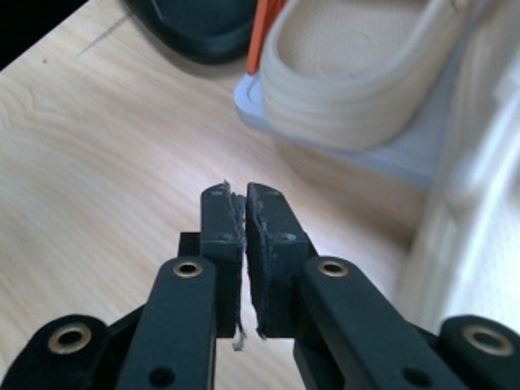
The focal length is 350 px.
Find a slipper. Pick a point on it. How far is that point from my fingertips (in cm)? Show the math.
Where the fingertips would meet: pixel (238, 215), depth ≈ 11.2 cm
Slipper: pixel (356, 52), depth ≈ 19.2 cm
Ahead = object depth - fingertip depth = 19.2 - 11.2 = 8.0 cm
Right of the fingertips ≈ 7.1 cm
Down from the fingertips ≈ -8.4 cm
Total distance = sqrt(ahead^2 + right^2 + down^2) = sqrt(8.0^2 + 7.1^2 + (-8.4)^2) = 13.6 cm
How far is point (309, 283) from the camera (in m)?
0.07
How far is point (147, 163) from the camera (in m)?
0.25
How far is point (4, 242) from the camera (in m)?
0.24
